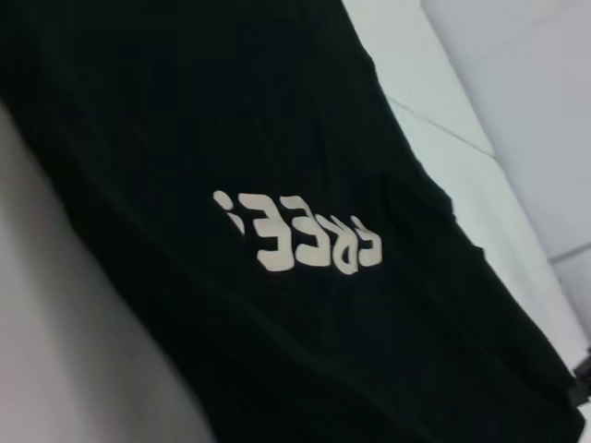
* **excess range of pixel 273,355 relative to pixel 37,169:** 0.04 meters
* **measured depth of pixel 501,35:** 0.98 meters
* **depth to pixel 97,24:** 0.32 meters
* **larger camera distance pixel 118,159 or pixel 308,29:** Pixel 308,29
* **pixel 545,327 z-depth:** 0.67 meters
